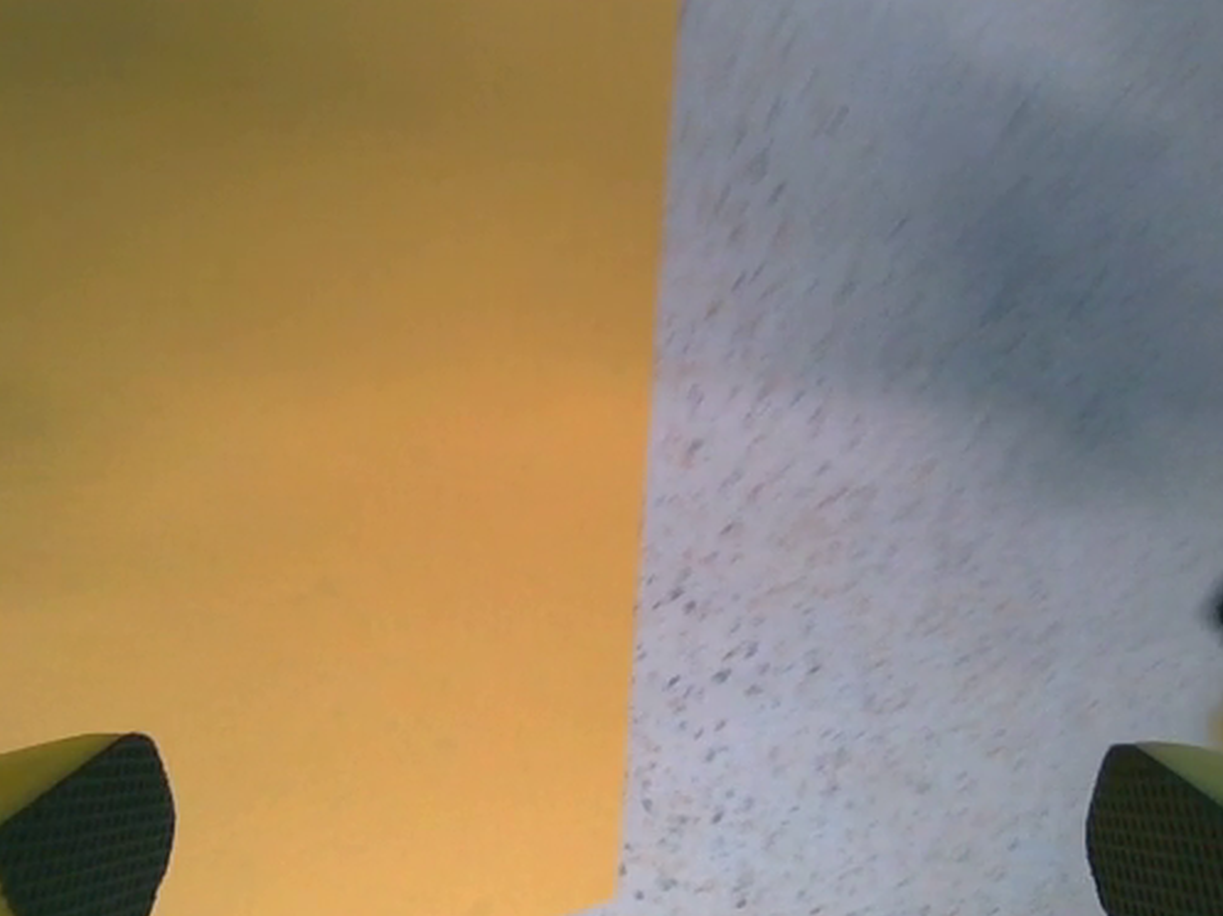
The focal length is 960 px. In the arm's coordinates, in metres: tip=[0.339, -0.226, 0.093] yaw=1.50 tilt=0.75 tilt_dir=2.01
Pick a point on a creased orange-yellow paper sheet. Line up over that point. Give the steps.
Creased orange-yellow paper sheet: at (244, 163)
Where the gripper would land: (311, 591)
Gap right in the image ≈ -0.008 m
Gap up in the image ≈ 0.069 m
Image right, in the arm's axes = (cos(yaw), sin(yaw)) = (cos(1.50), sin(1.50)) = (0.071, 0.997)
Image up, in the arm's axes = (-sin(yaw), cos(yaw)) = (-0.997, 0.071)
Move = gap right × image right + gap up × image up = -0.008 × (0.071, 0.997) + 0.069 × (-0.997, 0.071) = (-0.069, -0.003) m
New position = tip + move = (0.339, -0.226) + (-0.069, -0.003) = (0.270, -0.229) m
Distance to move = √((-0.069)² + (-0.003)²) = 0.069 m
Lined up already (within 0.02 m)? 0.069 ≥ 0.02, so no
